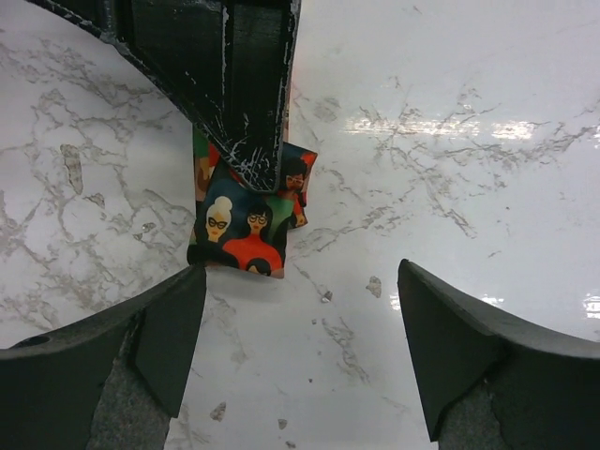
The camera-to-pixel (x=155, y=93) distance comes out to 188 mm.
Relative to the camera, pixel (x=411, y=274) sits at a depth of 132 mm.
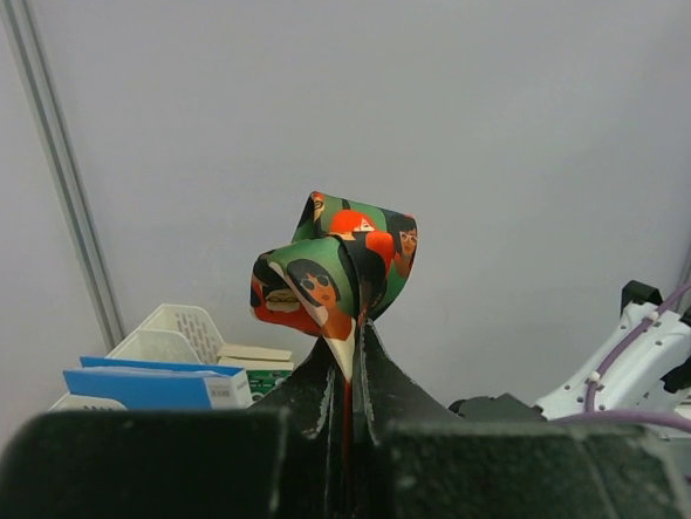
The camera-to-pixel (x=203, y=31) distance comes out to 650 mm.
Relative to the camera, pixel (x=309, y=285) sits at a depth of 113 mm.
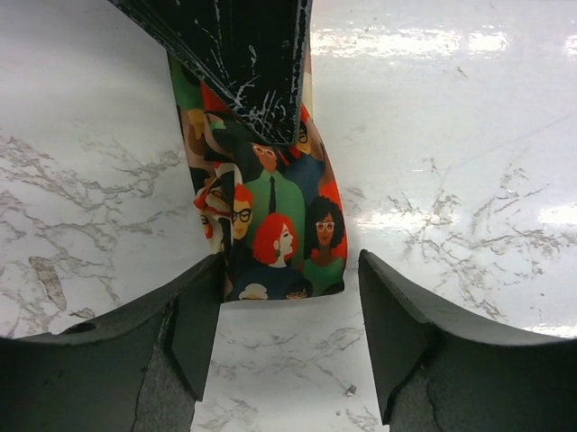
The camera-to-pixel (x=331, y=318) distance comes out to 163 mm.
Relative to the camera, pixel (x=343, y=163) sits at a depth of 146 mm.
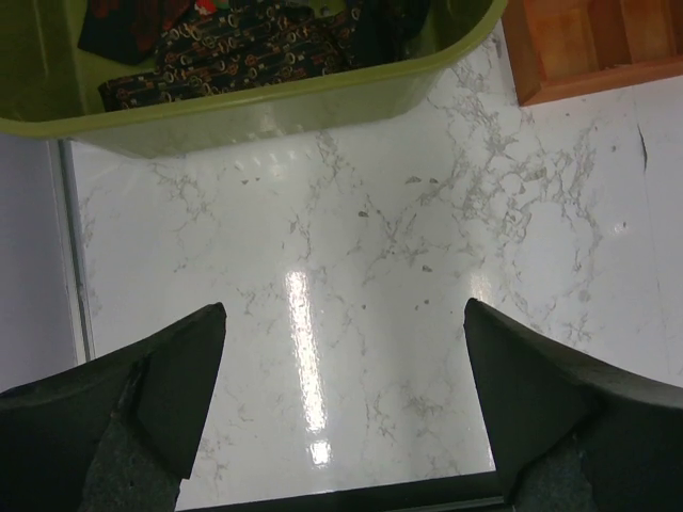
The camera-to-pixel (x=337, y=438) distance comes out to 430 mm.
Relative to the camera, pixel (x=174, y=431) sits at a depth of 105 mm.
